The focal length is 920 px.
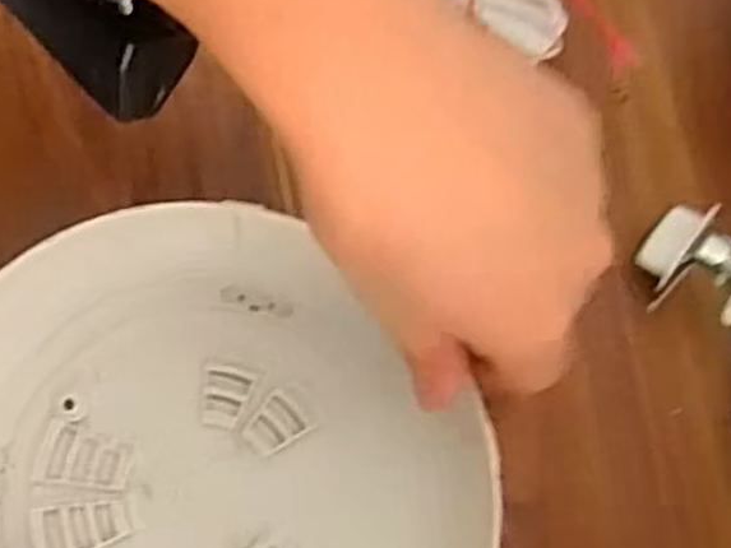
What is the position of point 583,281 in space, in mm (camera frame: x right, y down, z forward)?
(61, 2, 268)

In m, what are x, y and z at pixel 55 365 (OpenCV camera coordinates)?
(-0.116, 0.034, 0.336)

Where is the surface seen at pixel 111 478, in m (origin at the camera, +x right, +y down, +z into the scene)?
(-0.092, 0.074, 0.322)

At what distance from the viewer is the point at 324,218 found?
253mm

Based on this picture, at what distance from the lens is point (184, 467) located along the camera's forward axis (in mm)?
331

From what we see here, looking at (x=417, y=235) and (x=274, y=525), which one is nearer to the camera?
(x=417, y=235)

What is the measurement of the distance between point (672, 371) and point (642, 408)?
2.0 cm

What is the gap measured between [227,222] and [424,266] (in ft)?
0.344

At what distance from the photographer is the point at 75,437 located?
0.324 metres

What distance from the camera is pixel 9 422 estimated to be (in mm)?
329

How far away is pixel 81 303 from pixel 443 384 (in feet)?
0.446

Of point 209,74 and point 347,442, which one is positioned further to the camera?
point 209,74

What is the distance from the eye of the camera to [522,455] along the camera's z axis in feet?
1.167

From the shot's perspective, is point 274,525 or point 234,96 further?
point 234,96

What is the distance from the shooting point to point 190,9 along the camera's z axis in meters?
0.233

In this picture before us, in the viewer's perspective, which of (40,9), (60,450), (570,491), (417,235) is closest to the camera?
(417,235)

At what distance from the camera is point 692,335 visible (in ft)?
1.238

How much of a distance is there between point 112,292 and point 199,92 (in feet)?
0.312

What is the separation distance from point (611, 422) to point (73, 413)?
20.6cm

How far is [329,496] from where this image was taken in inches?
12.99

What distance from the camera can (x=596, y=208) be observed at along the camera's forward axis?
10.77 inches

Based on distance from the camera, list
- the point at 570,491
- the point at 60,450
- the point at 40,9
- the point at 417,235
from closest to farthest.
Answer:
the point at 417,235, the point at 40,9, the point at 60,450, the point at 570,491

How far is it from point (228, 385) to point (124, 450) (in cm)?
4.5
